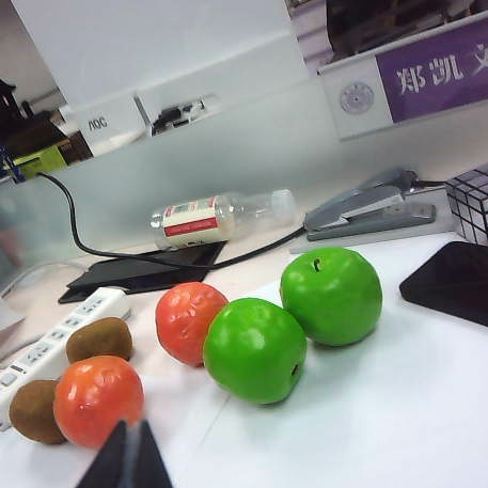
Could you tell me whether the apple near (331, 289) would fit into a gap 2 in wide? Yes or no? no
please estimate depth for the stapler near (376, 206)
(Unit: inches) 20.6 in
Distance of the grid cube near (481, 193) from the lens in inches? 16.1 in
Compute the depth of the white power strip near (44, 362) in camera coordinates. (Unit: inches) 21.2 in
